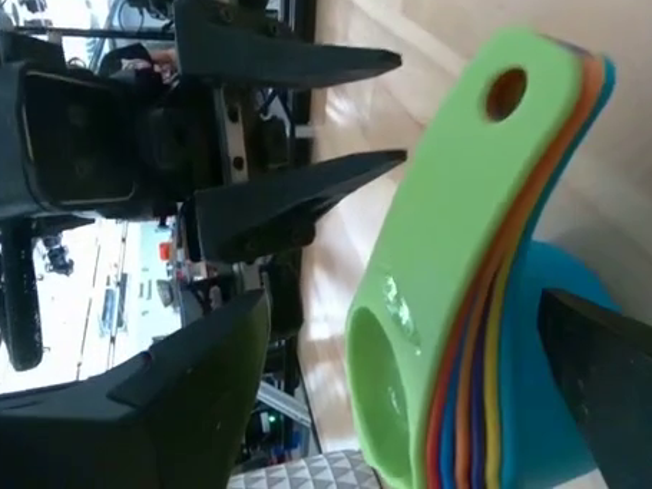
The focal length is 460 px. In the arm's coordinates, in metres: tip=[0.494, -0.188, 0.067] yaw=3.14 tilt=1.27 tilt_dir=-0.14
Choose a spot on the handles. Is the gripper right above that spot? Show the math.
Handles: at (520, 131)
Going straight down, the gripper lands at: (412, 308)
Gap right in the image ≈ 0.027 m
Gap up in the image ≈ 0.041 m
Image right, in the arm's axes = (cos(yaw), sin(yaw)) = (cos(3.14), sin(3.14)) = (-1.000, 0.002)
Image up, in the arm's axes = (-sin(yaw), cos(yaw)) = (-0.002, -1.000)
Move = gap right × image right + gap up × image up = 0.027 × (-1.000, 0.002) + 0.041 × (-0.002, -1.000) = (-0.027, -0.041) m
New position = tip + move = (0.494, -0.188) + (-0.027, -0.041) = (0.467, -0.229) m
Length of the move = √((-0.027)² + (-0.041)²) = 0.049 m
Lined up (within 0.02 m)? 0.049 ≥ 0.02, so no
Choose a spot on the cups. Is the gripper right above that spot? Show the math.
Cups: at (486, 260)
Going straight down, the gripper lands at: (412, 308)
Gap right in the image ≈ 0.026 m
Gap up in the image ≈ 0.019 m
Image right, in the arm's axes = (cos(yaw), sin(yaw)) = (cos(3.14), sin(3.14)) = (-1.000, 0.002)
Image up, in the arm's axes = (-sin(yaw), cos(yaw)) = (-0.002, -1.000)
Move = gap right × image right + gap up × image up = 0.026 × (-1.000, 0.002) + 0.019 × (-0.002, -1.000) = (-0.026, -0.019) m
New position = tip + move = (0.494, -0.188) + (-0.026, -0.019) = (0.468, -0.207) m
Length of the move = √((-0.026)² + (-0.019)²) = 0.032 m
Lined up (within 0.02 m)? 0.032 ≥ 0.02, so no
